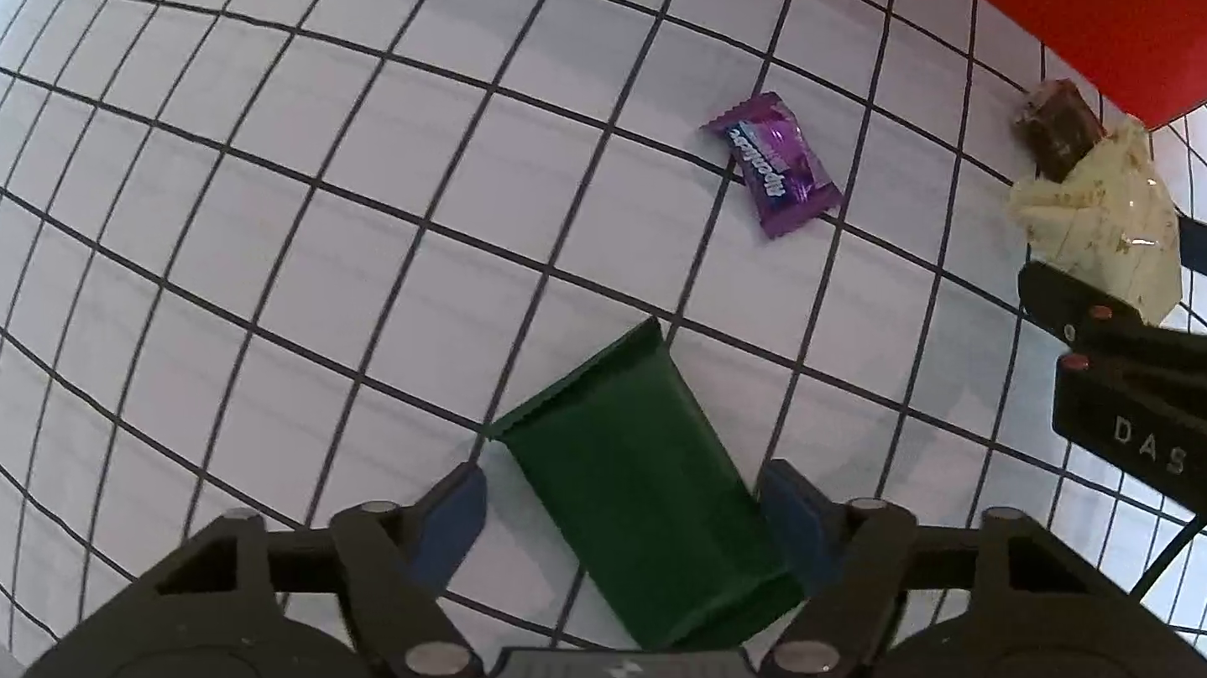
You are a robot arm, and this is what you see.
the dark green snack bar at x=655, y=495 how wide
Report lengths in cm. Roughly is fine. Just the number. 5
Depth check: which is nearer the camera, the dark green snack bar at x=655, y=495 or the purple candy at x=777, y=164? dark green snack bar
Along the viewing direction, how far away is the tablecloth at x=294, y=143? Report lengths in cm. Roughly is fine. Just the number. 17
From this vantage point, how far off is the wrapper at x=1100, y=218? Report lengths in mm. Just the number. 155
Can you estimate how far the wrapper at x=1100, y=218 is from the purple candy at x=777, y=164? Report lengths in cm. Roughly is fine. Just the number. 11
